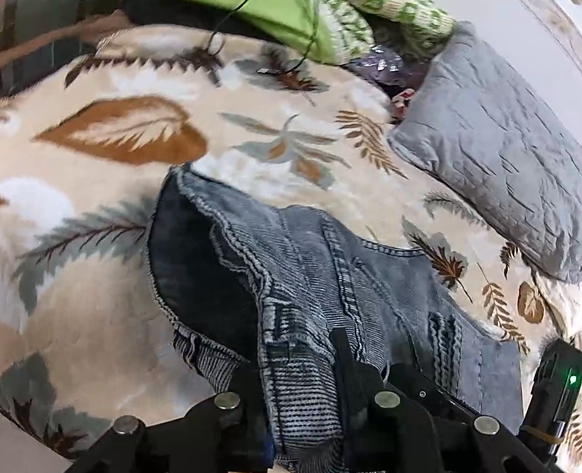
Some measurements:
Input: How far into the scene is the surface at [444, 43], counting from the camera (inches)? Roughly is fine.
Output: ~24 inches.
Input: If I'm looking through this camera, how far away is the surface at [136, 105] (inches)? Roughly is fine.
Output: ~11 inches.
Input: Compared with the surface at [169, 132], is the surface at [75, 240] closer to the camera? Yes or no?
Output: Yes.
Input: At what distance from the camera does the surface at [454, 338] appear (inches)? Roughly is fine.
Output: ~12 inches.
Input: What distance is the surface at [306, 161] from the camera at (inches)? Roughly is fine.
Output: ~15 inches.
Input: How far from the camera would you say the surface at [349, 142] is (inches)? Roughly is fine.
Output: ~18 inches.
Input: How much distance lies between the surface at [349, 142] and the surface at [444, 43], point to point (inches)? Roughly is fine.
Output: ~17 inches.
